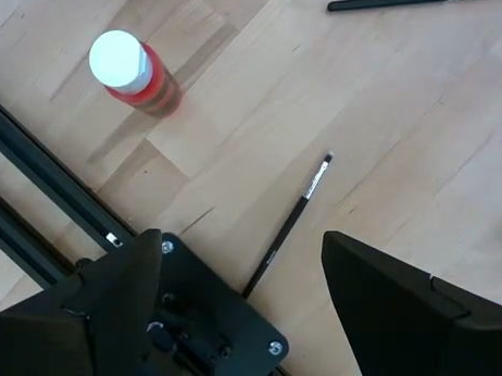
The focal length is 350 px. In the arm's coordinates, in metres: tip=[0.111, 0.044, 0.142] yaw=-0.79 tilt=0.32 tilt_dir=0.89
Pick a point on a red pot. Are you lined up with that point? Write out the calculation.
Red pot: pixel (134, 73)
Spot straight below the gripper: (230, 202)
Gap right in the image ≈ -0.048 m
Gap up in the image ≈ 0.071 m
Image right, in the arm's axes = (cos(yaw), sin(yaw)) = (cos(-0.79), sin(-0.79)) = (0.704, -0.710)
Image up, in the arm's axes = (-sin(yaw), cos(yaw)) = (0.710, 0.704)
Move = gap right × image right + gap up × image up = -0.048 × (0.704, -0.710) + 0.071 × (0.710, 0.704) = (0.017, 0.084) m
New position = tip + move = (0.111, 0.044) + (0.017, 0.084) = (0.128, 0.128) m
Distance to move = √(0.017² + 0.084²) = 0.086 m
Lined up (within 0.02 m)? 0.086 ≥ 0.02, so no
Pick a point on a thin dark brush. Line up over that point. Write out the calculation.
Thin dark brush: pixel (286, 229)
Spot straight below the gripper: (230, 202)
Gap right in the image ≈ 0.043 m
Gap up in the image ≈ -0.020 m
Image right, in the arm's axes = (cos(yaw), sin(yaw)) = (cos(-0.79), sin(-0.79)) = (0.704, -0.710)
Image up, in the arm's axes = (-sin(yaw), cos(yaw)) = (0.710, 0.704)
Move = gap right × image right + gap up × image up = 0.043 × (0.704, -0.710) + (-0.020) × (0.710, 0.704) = (0.016, -0.045) m
New position = tip + move = (0.111, 0.044) + (0.016, -0.045) = (0.127, -0.001) m
Distance to move = √(0.016² + (-0.045)²) = 0.048 m
Lined up to begin with (within 0.02 m)? 0.048 ≥ 0.02, so no
